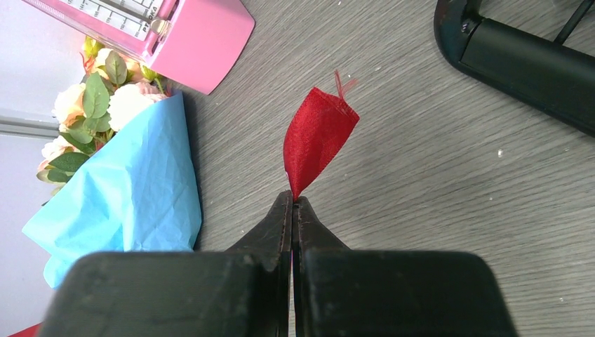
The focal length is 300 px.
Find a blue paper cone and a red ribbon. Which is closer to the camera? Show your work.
Blue paper cone: at (125, 207), depth ≈ 26.9 cm
Red ribbon: at (325, 119), depth ≈ 13.0 cm
Depths: 13.0 < 26.9
Closer to the camera: red ribbon
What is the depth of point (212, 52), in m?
0.28
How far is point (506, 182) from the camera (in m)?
0.16
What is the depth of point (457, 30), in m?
0.15
